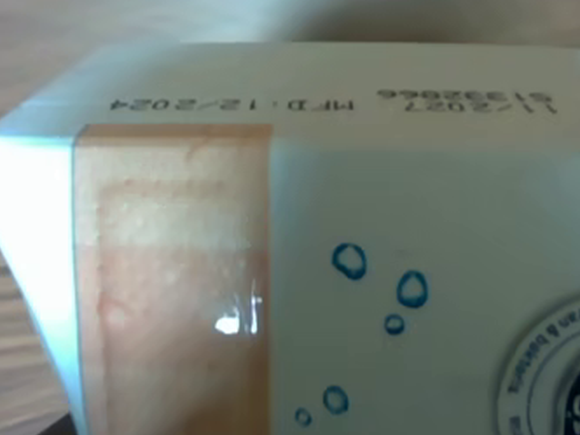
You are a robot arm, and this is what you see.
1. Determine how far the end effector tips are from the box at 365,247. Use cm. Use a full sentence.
Distance from the claw tips to the box at 365,247 is estimated at 5.0 centimetres.
